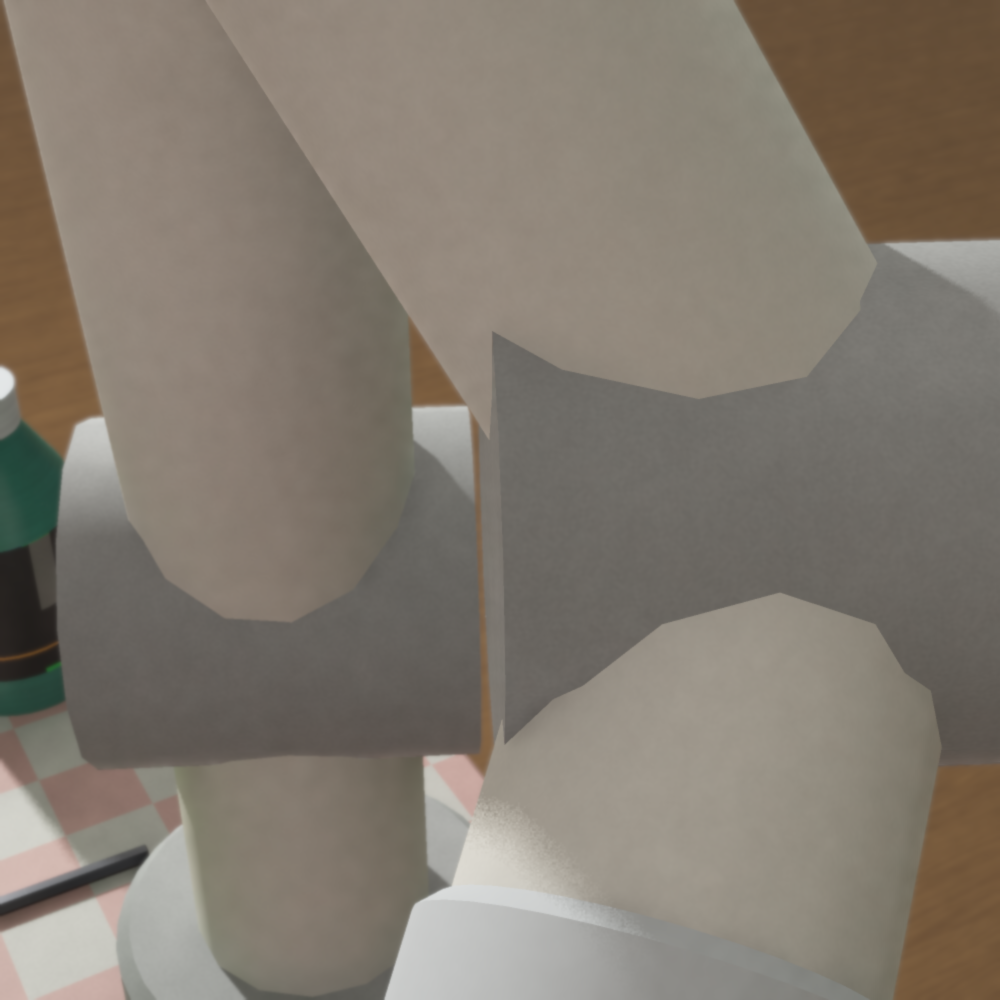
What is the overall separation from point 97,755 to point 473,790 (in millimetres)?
187

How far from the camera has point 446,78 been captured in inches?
8.02

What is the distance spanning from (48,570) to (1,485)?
0.035m

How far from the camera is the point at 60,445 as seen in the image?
2306mm

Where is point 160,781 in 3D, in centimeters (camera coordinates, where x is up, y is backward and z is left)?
(-8.9, -52.8, 10.8)

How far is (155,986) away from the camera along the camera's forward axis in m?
0.418

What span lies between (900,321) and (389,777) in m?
0.204

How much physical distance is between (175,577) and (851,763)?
0.559 feet

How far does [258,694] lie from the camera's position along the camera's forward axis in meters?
0.347

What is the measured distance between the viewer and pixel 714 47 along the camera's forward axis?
0.696ft

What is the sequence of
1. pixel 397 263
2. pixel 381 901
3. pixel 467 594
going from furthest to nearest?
1. pixel 381 901
2. pixel 467 594
3. pixel 397 263

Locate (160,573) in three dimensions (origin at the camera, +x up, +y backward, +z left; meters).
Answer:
(-0.015, -0.341, 0.070)

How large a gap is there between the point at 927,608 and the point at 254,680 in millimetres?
169

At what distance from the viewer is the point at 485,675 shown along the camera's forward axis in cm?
189.8

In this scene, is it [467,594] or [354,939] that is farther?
[354,939]

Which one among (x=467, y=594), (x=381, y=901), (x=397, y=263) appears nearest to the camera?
(x=397, y=263)

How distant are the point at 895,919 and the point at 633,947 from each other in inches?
1.67

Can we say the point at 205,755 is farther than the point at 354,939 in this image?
No

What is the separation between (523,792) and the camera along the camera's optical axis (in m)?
0.216

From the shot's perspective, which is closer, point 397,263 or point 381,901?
point 397,263

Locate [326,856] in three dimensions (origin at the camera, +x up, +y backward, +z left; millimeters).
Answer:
(-83, -390, 41)

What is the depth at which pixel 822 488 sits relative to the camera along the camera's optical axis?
21.4cm

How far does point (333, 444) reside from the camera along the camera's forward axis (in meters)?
0.309
